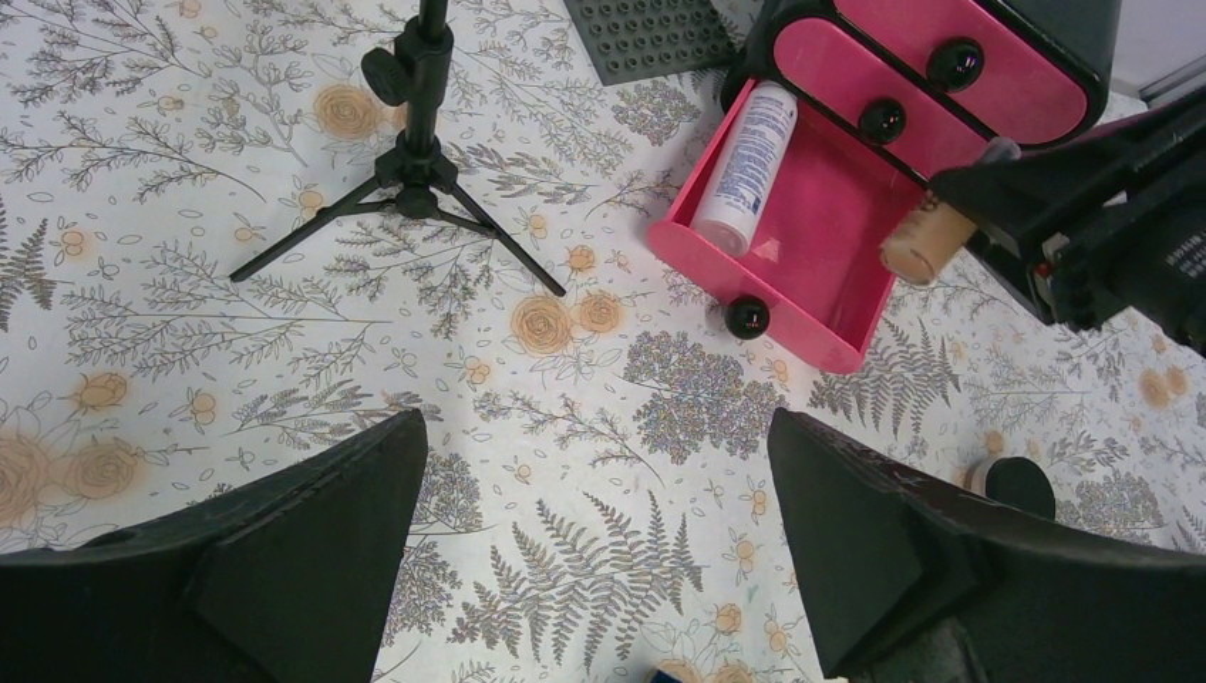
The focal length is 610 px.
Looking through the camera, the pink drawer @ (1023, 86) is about 36.6 centimeters away.
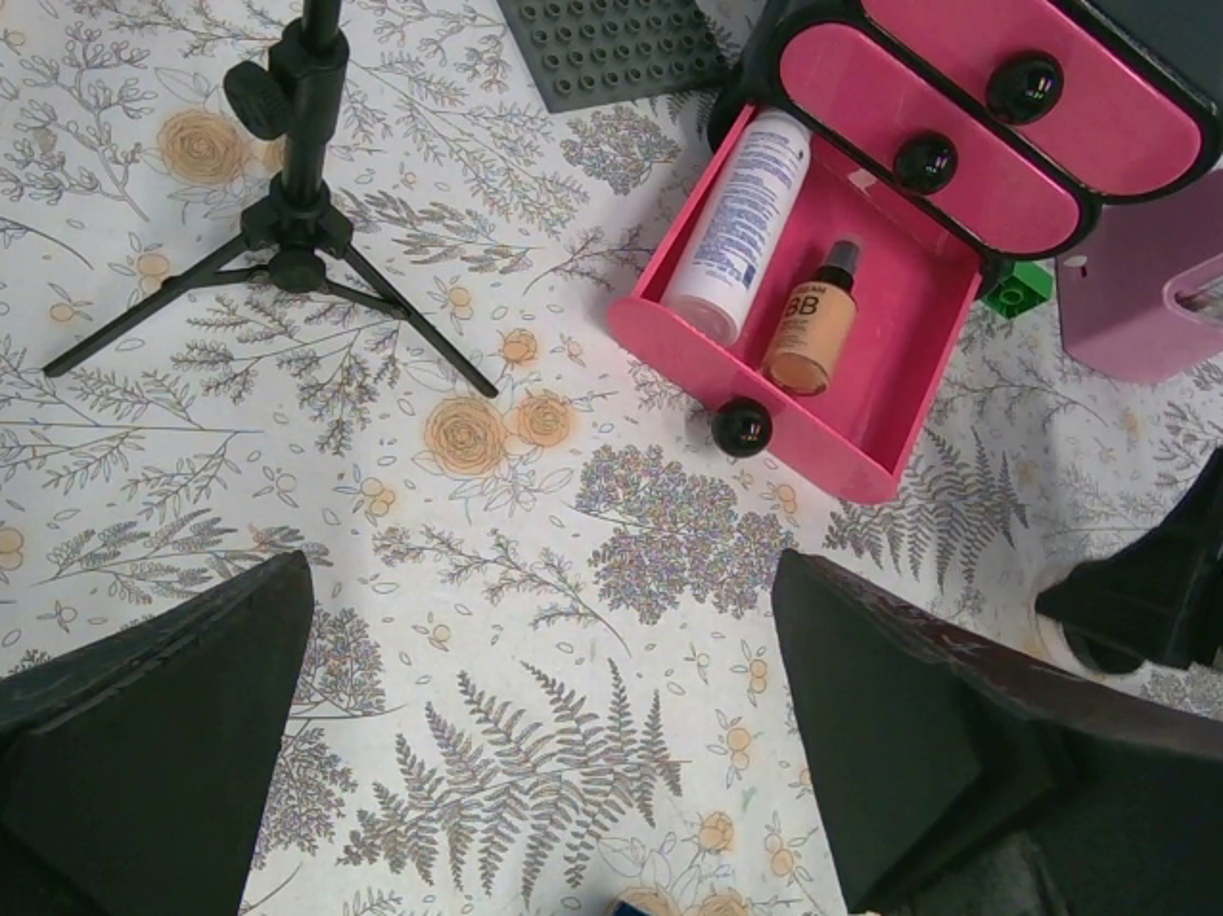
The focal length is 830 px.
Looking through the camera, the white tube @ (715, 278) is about 40.4 centimeters away.
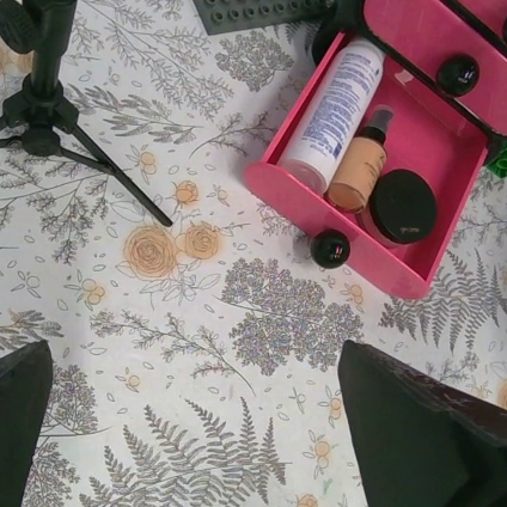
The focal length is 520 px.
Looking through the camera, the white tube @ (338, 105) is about 39.4 centimeters away.
